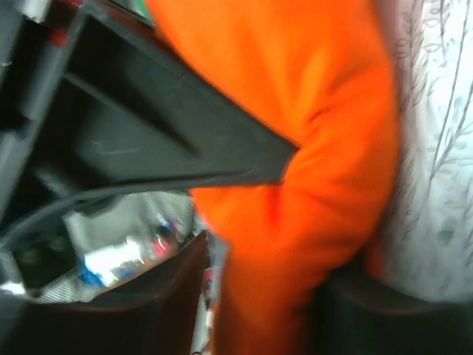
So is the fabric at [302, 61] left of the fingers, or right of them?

right

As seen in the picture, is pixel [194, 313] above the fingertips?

no

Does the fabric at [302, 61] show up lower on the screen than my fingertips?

no

